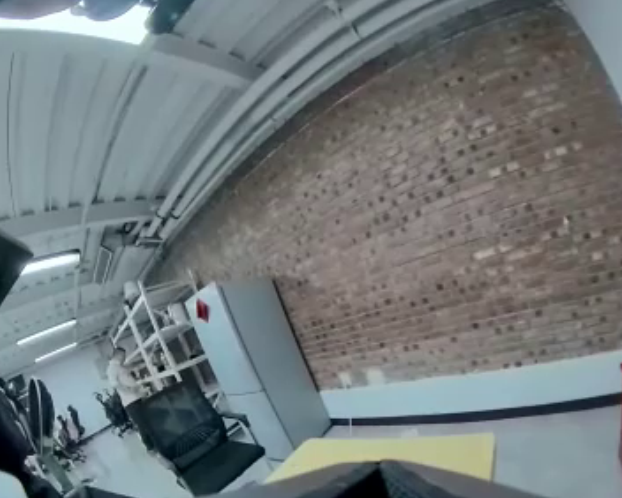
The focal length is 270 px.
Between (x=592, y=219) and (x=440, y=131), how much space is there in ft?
3.084

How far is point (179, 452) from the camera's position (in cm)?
132.1

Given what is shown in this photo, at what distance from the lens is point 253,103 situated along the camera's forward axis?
1.831 metres

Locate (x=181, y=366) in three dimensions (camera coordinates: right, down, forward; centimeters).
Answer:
(-135.8, 108.7, 250.9)

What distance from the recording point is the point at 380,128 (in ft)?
5.349

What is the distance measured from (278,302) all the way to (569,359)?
208.9 cm

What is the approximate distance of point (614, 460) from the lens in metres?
0.429

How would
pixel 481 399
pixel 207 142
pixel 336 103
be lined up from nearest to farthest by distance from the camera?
pixel 481 399 < pixel 336 103 < pixel 207 142

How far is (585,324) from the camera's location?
0.898 m

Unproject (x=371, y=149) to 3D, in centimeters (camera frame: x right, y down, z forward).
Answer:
(35.3, -63.3, 167.3)

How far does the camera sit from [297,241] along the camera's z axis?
2.089 m

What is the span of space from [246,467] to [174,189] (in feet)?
7.237

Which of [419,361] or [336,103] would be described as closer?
[419,361]

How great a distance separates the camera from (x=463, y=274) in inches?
53.03

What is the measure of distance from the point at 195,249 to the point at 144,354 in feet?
4.547

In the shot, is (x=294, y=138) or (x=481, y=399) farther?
(x=294, y=138)

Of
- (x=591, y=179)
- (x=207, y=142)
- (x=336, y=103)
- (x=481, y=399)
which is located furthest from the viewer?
(x=207, y=142)

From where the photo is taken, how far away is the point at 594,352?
0.847 meters

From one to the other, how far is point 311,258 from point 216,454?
4.887 feet

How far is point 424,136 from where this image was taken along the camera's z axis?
146.3 centimetres

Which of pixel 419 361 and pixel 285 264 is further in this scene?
pixel 285 264

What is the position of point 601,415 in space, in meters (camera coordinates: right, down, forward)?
(1.538, 0.807, 0.694)

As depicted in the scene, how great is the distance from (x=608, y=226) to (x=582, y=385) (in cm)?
91.4
